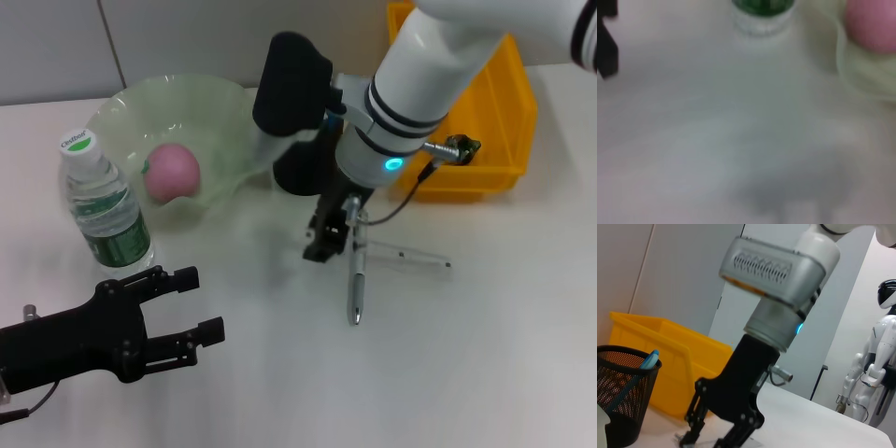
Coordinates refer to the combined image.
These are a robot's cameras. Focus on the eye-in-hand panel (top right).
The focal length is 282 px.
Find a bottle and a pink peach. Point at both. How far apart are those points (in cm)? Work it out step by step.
Bottle: at (761, 14), depth ≈ 21.9 cm
Pink peach: at (872, 23), depth ≈ 21.7 cm
Offset across the image ≈ 8.4 cm
Depth offset = 21.9 − 21.7 = 0.2 cm
Distance = √(offset across the image² + depth offset²) = √(8.4² + 0.2²) = 8.4 cm
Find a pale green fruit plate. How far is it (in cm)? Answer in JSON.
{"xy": [860, 74], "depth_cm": 24.9}
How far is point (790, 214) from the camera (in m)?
0.22
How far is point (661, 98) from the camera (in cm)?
23.5
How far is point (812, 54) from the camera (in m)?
0.26
